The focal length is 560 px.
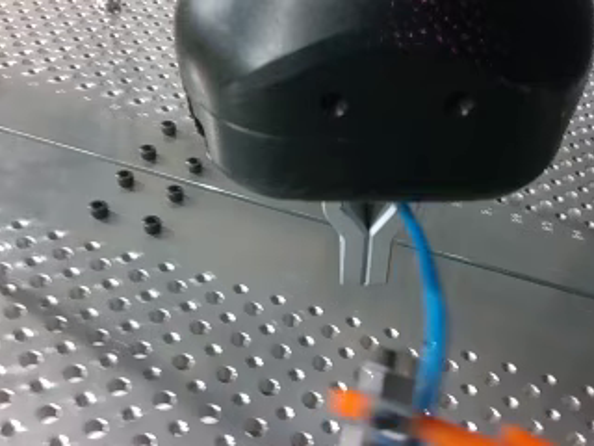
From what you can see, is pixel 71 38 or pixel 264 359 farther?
pixel 71 38

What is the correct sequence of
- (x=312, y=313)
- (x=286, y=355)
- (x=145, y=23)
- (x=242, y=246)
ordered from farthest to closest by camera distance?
(x=145, y=23) → (x=242, y=246) → (x=312, y=313) → (x=286, y=355)

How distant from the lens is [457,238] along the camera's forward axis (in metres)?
0.347

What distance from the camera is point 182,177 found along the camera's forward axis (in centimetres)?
35.3

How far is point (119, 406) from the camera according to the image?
0.236 metres

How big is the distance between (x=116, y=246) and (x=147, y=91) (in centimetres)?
15.6

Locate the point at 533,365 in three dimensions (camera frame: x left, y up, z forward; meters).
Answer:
(-0.120, -0.072, 0.281)

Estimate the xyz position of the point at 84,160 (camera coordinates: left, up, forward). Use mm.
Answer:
(129, 38, 350)

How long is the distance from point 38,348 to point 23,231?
7.7 centimetres

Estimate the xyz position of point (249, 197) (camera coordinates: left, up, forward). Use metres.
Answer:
(0.029, 0.015, 0.345)

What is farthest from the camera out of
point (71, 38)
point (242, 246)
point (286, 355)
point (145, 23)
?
point (145, 23)

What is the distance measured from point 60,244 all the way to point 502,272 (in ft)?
0.813

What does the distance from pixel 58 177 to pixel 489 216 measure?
26.8cm

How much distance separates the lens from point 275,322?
27.9cm

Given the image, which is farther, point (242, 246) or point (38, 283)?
point (242, 246)

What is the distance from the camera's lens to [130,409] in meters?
0.236

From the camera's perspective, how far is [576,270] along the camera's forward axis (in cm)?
34.1

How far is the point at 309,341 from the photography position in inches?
10.83

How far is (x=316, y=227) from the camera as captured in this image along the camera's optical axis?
1.102 feet

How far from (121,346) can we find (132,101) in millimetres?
208

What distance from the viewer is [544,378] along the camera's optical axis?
0.912 feet

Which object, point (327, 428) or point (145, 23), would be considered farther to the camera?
point (145, 23)

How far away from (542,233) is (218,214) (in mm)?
209
